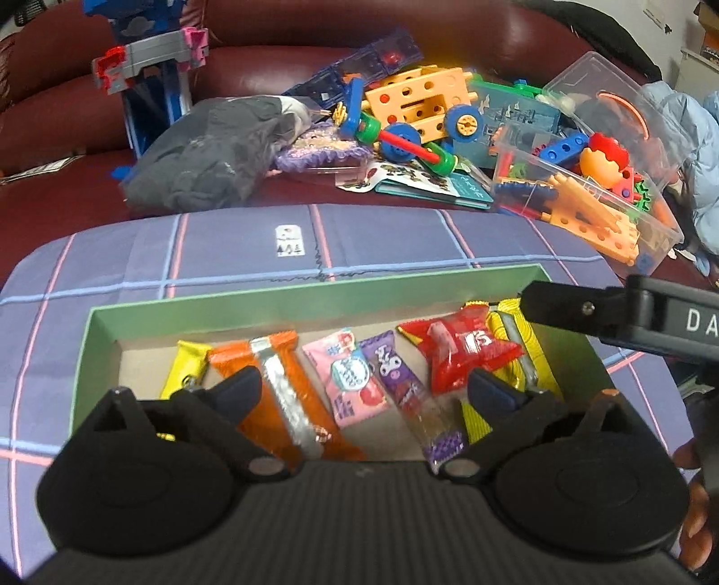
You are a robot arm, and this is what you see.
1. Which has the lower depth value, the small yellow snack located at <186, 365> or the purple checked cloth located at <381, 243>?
the small yellow snack
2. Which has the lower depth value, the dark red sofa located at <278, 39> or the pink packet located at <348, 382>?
the pink packet
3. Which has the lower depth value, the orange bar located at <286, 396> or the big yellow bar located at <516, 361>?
the orange bar
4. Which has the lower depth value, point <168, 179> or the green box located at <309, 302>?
the green box located at <309, 302>
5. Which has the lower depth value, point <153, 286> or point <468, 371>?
point <468, 371>
